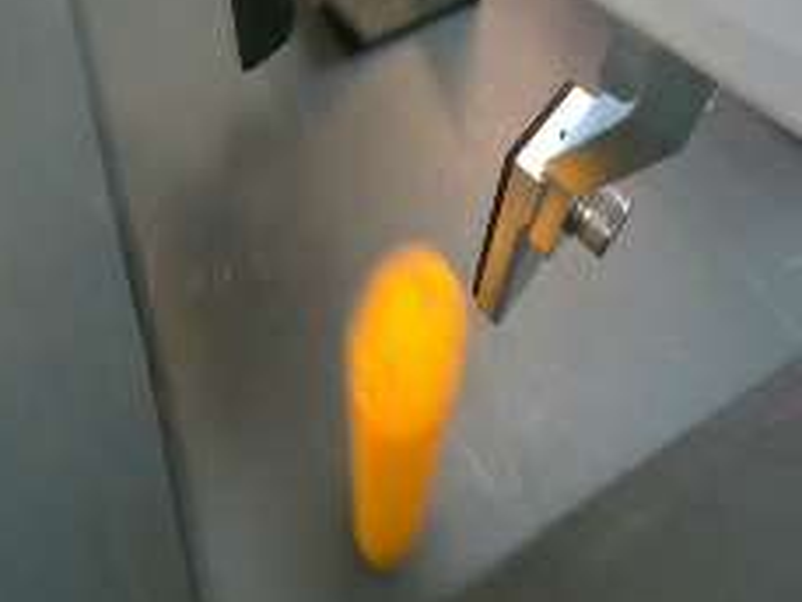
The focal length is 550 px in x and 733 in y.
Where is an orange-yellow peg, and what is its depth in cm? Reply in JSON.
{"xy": [408, 334], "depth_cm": 12.0}
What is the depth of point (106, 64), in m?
0.315
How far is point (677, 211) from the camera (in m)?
0.257
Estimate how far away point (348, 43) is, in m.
0.316
